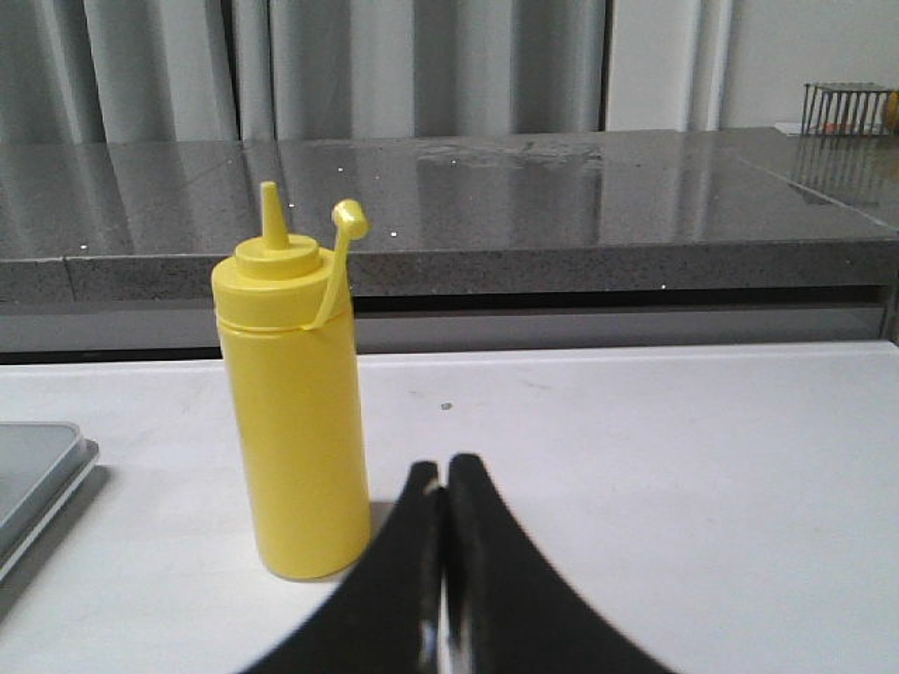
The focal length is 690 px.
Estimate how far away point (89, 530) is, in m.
0.404
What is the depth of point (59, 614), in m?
0.345
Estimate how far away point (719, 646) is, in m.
0.315
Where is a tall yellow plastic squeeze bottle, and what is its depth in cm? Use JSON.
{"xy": [283, 288], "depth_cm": 29.3}
